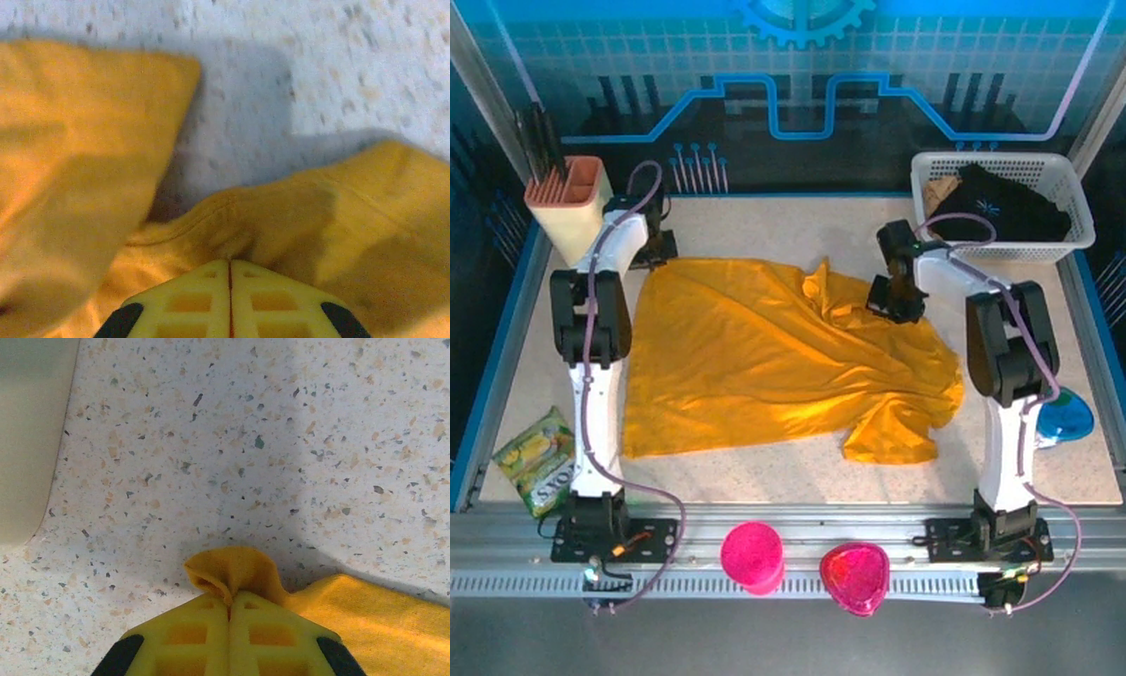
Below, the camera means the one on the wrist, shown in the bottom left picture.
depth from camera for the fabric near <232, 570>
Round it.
9cm or so.
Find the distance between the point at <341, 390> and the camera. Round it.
It's roughly 9cm from the lens.
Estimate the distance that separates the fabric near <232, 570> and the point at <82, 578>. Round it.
roughly 6cm
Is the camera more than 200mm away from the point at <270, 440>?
no
